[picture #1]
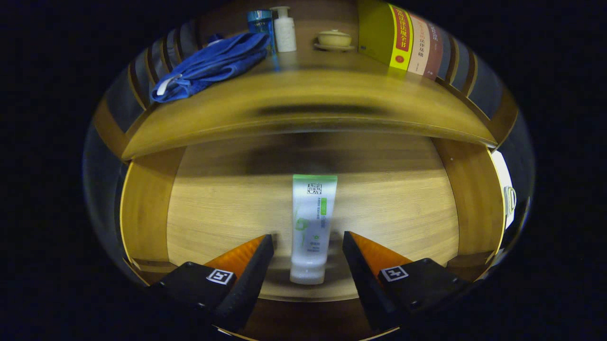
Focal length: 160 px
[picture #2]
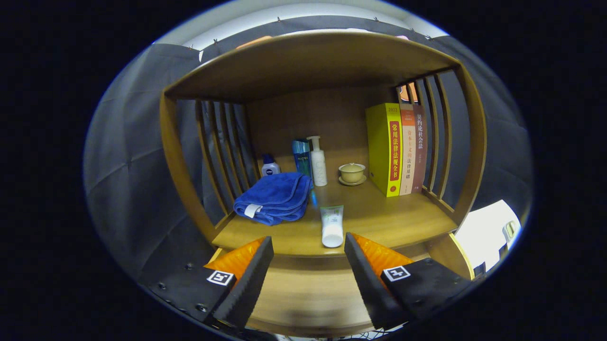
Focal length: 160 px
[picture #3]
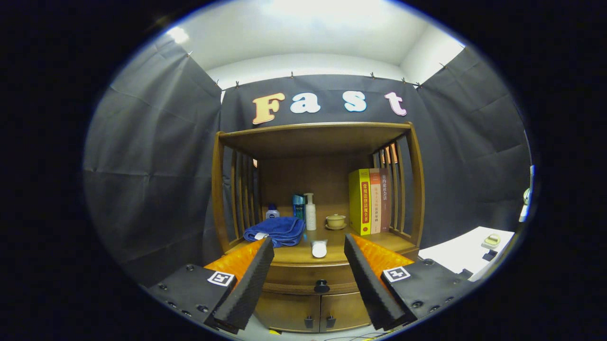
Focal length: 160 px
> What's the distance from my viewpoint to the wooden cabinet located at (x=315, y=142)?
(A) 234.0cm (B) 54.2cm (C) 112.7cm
(B) 54.2cm
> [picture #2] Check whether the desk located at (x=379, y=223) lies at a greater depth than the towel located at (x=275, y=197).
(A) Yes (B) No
(B) No
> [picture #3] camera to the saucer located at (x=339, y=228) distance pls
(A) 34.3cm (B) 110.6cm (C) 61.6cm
(C) 61.6cm
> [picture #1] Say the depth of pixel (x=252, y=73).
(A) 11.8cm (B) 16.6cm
(B) 16.6cm
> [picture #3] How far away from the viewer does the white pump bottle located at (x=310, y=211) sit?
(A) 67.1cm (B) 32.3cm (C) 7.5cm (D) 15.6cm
(A) 67.1cm
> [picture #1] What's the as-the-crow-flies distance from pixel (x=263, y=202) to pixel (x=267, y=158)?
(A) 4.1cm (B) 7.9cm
(B) 7.9cm
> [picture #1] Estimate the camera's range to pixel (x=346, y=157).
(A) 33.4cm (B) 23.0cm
(B) 23.0cm
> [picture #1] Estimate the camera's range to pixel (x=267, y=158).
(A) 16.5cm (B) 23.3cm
(B) 23.3cm
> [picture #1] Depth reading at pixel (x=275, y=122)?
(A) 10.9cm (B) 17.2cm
(A) 10.9cm
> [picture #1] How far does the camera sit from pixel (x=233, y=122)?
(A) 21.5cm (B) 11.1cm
(B) 11.1cm
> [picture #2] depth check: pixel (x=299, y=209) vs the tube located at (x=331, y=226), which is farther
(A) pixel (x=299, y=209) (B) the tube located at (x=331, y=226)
(A) pixel (x=299, y=209)
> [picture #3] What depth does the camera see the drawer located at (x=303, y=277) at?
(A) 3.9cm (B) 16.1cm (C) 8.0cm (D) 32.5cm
(D) 32.5cm
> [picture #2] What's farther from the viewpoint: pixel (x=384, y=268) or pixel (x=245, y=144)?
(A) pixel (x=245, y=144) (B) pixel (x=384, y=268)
(A) pixel (x=245, y=144)
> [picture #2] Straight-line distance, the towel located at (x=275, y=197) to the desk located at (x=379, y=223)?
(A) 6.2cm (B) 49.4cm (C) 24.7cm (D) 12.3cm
(C) 24.7cm
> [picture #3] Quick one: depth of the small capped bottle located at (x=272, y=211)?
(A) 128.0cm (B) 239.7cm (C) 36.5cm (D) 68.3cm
(D) 68.3cm
